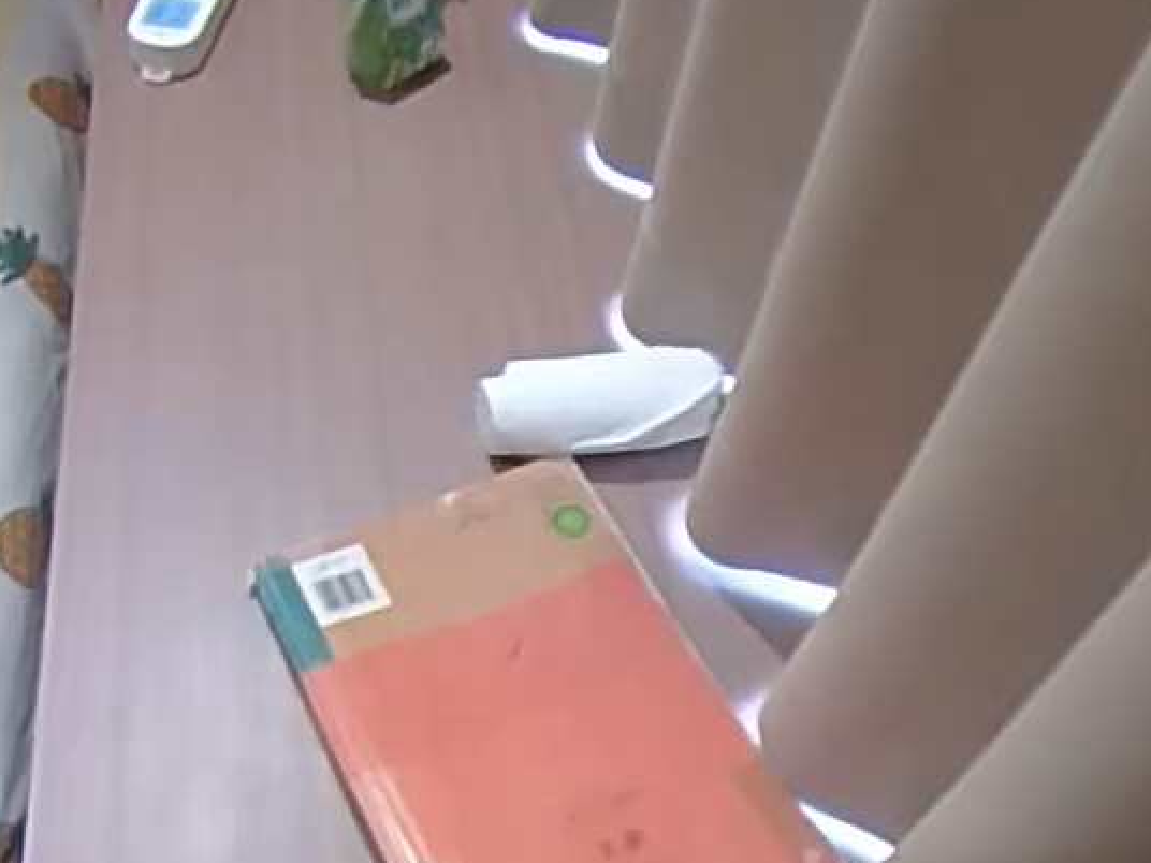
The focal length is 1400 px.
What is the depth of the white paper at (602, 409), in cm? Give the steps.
Endpoints: (477, 414), (728, 389)
Physical size ≈ 13.9 cm
Size in the image = √((728 - 477)² + (414 - 389)²) = 252 px
Distance from the camera = focal length · physical size / size in the image = 1400 · 13.9 / 252 = 77.2 cm
